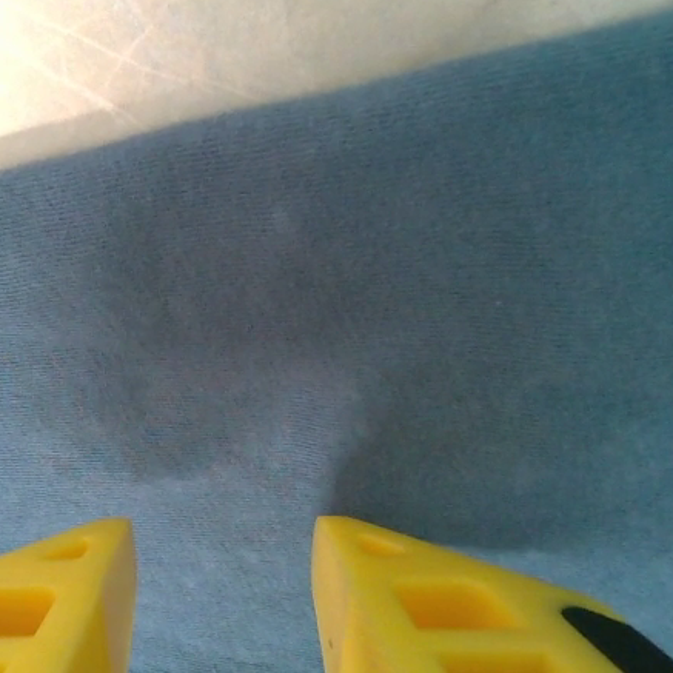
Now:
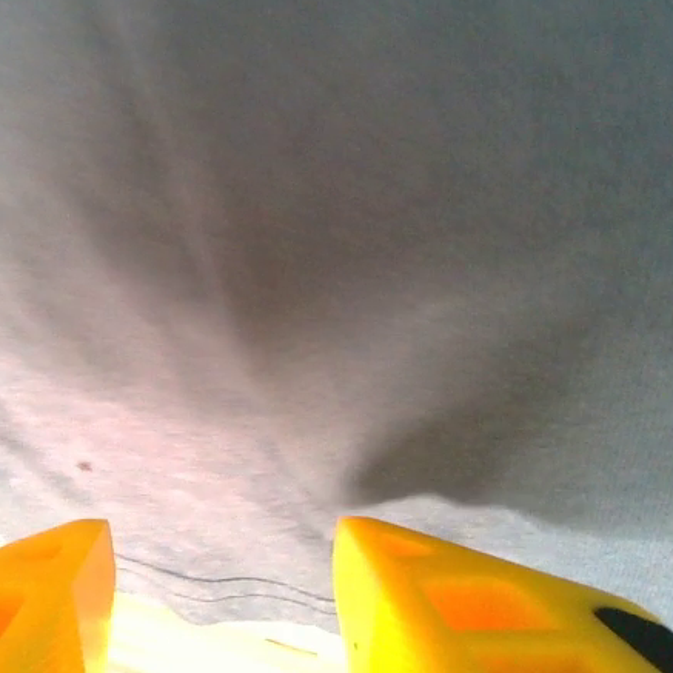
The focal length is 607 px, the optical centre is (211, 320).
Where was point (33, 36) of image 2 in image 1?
out of view
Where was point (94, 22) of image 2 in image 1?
out of view
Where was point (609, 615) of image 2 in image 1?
on the gripper
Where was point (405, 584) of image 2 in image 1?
on the gripper
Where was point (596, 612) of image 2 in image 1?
on the gripper
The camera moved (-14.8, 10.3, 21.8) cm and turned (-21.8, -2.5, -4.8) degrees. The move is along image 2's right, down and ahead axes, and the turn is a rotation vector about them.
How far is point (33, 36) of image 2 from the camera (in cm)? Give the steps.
Same point in image 1: out of view, so can't triangulate
Depth ~ 6.5 cm
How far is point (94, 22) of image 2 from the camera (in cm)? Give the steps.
Same point in image 1: out of view, so can't triangulate
Depth ~ 6.2 cm
